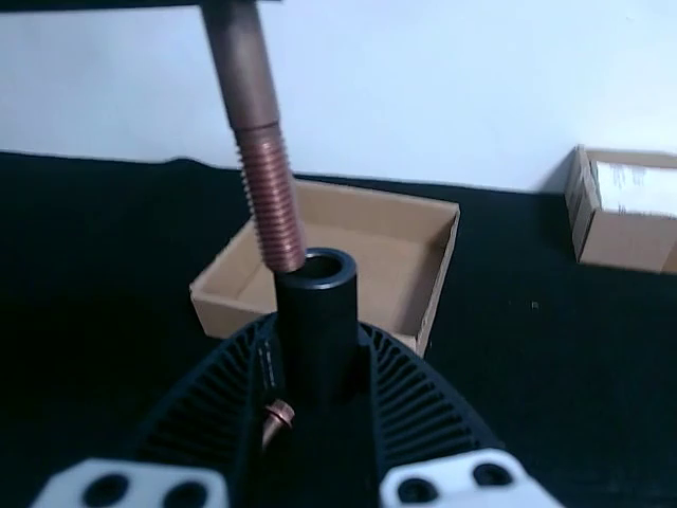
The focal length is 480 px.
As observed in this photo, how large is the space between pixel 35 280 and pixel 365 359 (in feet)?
1.33

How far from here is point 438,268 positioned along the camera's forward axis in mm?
388

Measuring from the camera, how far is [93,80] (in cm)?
49.7

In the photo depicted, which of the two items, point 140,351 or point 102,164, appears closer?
point 140,351

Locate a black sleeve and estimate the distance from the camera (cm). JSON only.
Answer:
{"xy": [317, 318], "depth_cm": 10.8}

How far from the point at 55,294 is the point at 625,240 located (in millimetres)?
457

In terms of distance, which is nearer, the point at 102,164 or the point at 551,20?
the point at 551,20

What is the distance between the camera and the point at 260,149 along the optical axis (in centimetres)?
9.1

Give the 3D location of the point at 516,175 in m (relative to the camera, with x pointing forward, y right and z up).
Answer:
(0.463, 0.176, 0.069)

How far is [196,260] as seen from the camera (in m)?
0.42

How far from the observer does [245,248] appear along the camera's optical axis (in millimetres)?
383

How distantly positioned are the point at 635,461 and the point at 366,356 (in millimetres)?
228

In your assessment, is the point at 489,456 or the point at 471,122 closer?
the point at 489,456

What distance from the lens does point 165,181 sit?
543mm

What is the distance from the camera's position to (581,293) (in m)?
0.36

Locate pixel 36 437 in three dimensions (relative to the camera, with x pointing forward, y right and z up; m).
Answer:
(0.298, -0.184, -0.118)

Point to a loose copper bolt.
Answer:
(279, 415)

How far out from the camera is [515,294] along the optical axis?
0.37 metres
